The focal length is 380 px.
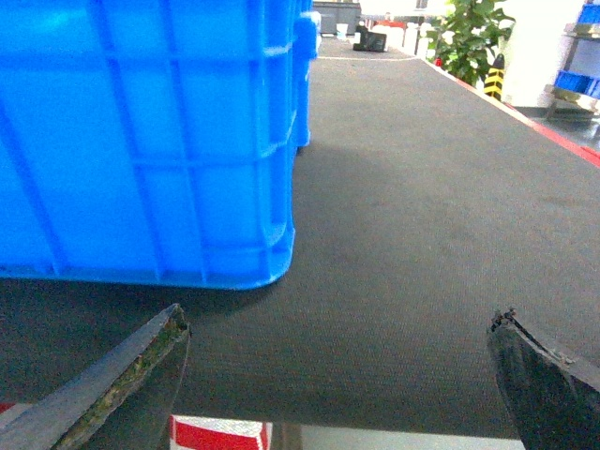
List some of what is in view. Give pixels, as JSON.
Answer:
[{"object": "leafy potted plant", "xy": [473, 37]}]

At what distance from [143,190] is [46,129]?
0.170 ft

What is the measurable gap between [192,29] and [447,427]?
228mm

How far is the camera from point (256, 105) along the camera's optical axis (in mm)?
179

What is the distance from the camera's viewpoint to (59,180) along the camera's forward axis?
19.6 cm

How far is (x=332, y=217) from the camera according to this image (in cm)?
33.4

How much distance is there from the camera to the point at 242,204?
0.682ft

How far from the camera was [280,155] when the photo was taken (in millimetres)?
218

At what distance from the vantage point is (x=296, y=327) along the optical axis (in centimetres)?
22.5

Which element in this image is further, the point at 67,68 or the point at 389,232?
the point at 389,232

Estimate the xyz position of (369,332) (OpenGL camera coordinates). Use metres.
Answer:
(0.038, -0.059, -0.223)

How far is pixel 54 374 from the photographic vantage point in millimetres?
199

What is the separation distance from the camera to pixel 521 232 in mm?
319

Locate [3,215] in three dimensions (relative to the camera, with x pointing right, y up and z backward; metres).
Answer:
(-0.171, 0.010, -0.210)

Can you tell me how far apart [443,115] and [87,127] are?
0.641 meters

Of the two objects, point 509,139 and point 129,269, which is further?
point 509,139

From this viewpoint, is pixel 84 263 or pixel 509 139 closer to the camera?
pixel 84 263

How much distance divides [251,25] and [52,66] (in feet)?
0.296
